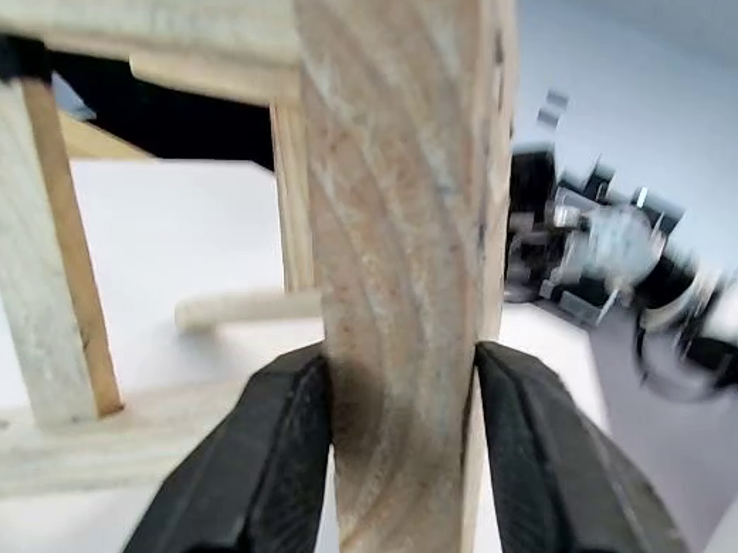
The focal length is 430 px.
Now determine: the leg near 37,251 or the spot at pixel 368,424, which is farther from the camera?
The leg near 37,251
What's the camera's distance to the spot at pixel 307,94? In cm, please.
7.8 cm
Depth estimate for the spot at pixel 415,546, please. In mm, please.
93 mm
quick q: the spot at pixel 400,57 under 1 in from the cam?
No
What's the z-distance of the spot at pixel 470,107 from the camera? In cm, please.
7.3 cm
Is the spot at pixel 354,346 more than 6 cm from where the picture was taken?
Yes
